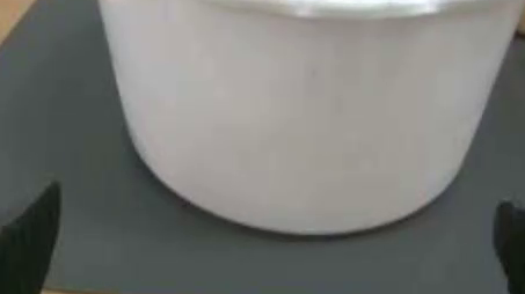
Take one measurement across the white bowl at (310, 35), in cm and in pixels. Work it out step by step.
Actual size ≈ 16.9 cm
Edge pixels: (107, 35), (511, 35)
Size in pixels = 511 - 107 = 404 px
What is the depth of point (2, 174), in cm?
28.2
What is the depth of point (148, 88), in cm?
24.2
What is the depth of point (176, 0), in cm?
20.1
